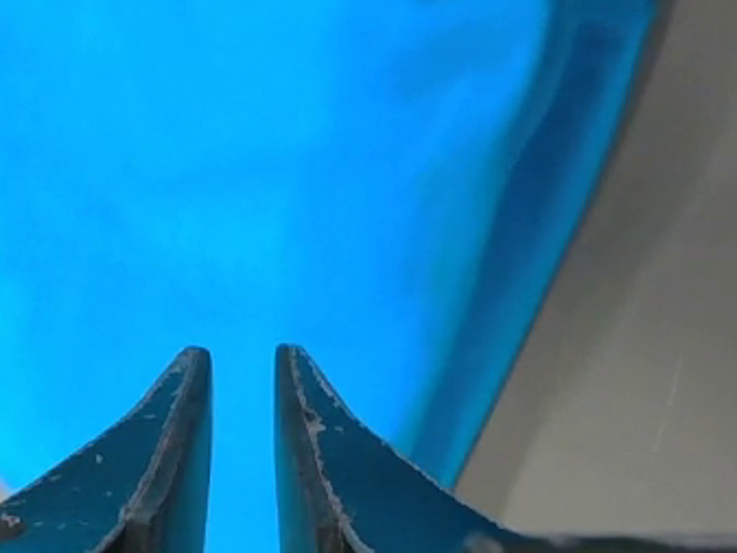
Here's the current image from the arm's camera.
Of the surface at <652, 12> and the blue t-shirt seen at <219, 88>, the one nearer the lens is the surface at <652, 12>.
Seen from the camera, the surface at <316, 510> lies at a depth of 8.1 centimeters.
Given the surface at <224, 449> and the surface at <692, 300>, the farther one from the lens is the surface at <224, 449>.
From the look of it, the surface at <149, 84> is 21.1 centimeters from the camera.
